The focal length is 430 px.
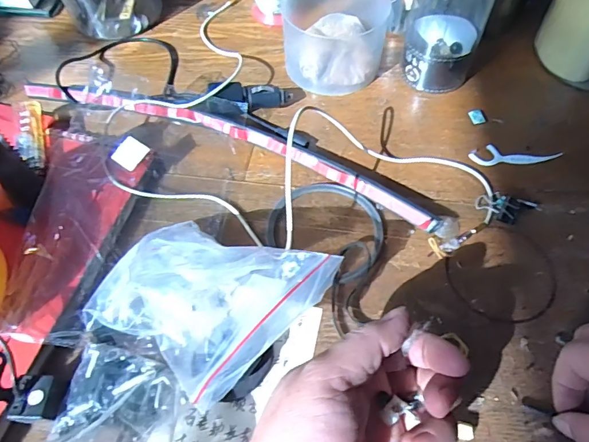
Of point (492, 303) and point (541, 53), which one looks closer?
point (492, 303)

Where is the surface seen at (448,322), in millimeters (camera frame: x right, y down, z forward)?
(101, 67, 281)

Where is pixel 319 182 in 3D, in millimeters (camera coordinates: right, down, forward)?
(21, -31, 350)

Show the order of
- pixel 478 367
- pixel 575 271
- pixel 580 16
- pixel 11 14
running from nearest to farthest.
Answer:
pixel 478 367 → pixel 575 271 → pixel 580 16 → pixel 11 14

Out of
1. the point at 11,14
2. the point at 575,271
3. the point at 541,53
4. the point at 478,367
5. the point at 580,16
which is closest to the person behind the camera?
the point at 478,367

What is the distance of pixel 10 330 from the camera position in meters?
0.264

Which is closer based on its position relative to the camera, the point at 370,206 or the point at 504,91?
the point at 370,206

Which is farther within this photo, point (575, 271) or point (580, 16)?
point (580, 16)

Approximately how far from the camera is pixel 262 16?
462 millimetres

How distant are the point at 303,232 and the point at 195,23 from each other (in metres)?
0.292

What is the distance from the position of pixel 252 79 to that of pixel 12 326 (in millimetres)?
290

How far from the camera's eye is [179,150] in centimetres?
37.2

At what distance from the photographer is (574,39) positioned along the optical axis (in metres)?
0.372

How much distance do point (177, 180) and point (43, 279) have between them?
122 millimetres

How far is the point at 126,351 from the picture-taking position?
0.268 meters

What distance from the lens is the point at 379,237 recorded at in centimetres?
31.4

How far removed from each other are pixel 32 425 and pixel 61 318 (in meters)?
0.063

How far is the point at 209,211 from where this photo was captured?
33.5 centimetres

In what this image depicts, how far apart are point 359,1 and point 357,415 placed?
14.92 inches

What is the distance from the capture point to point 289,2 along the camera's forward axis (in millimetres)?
413

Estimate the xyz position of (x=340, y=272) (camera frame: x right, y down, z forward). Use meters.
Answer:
(0.033, 0.037, 0.306)

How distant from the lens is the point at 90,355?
260 millimetres

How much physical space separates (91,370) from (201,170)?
0.566 ft
